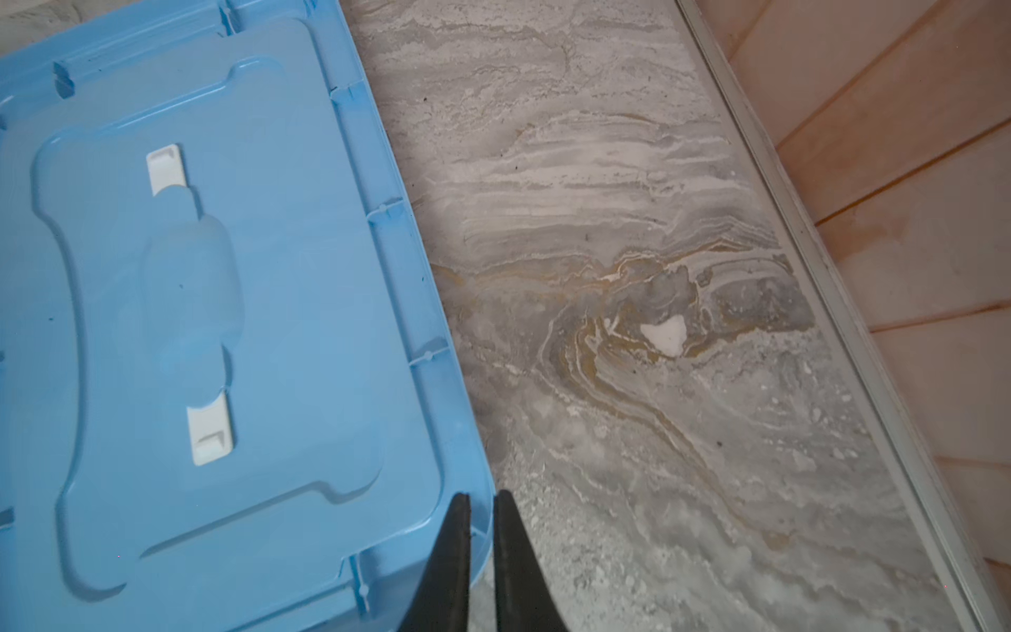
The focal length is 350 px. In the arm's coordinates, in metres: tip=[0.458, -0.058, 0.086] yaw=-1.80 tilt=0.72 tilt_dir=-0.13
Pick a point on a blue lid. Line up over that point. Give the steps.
Blue lid: pixel (219, 274)
Spot straight below the gripper: (489, 469)
Error right in the picture ≈ -0.141 m
Error up in the picture ≈ 0.088 m
Picture right, in the arm's axes = (cos(yaw), sin(yaw)) = (cos(-1.80), sin(-1.80)) = (-0.227, -0.974)
Picture up, in the arm's axes = (-sin(yaw), cos(yaw)) = (0.974, -0.227)
Move = error right × picture right + error up × picture up = -0.141 × (-0.227, -0.974) + 0.088 × (0.974, -0.227) = (0.118, 0.117) m
New position = tip + move = (0.458, -0.058) + (0.118, 0.117) = (0.576, 0.059) m
Distance to move = √(0.118² + 0.117²) = 0.166 m
Lined up before the move (within 0.02 m)? 0.166 ≥ 0.02, so no
